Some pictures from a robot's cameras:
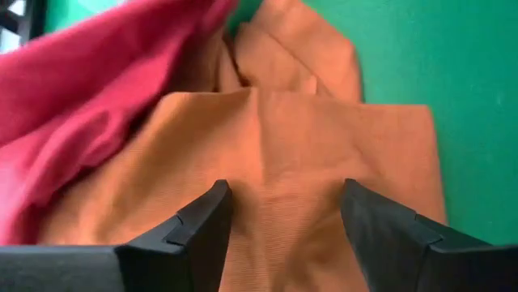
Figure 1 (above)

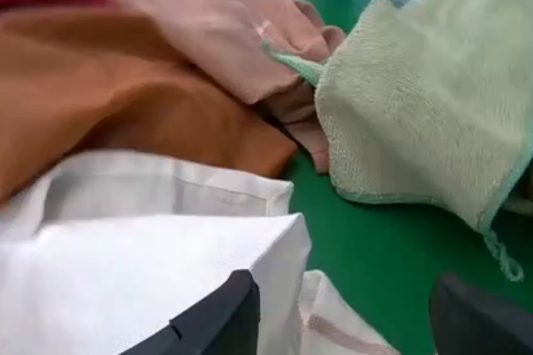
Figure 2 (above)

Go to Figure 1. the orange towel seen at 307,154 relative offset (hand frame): Right 1.1 cm; up 1.2 cm; forward 1.6 cm
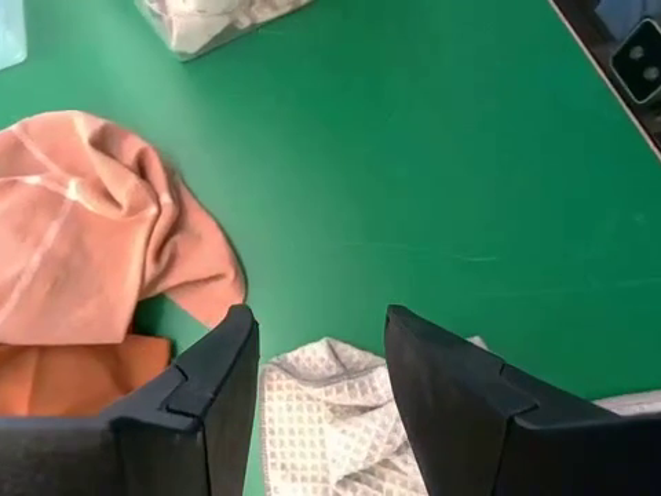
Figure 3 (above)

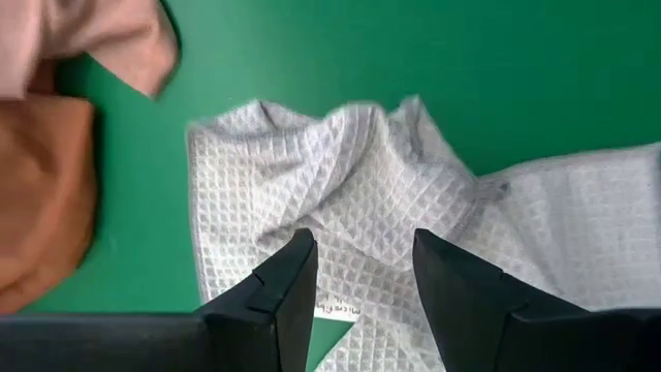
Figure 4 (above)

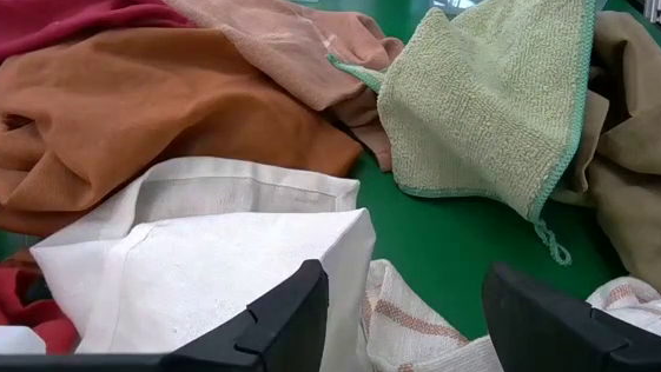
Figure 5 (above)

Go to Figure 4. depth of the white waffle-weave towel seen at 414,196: 17.3 cm
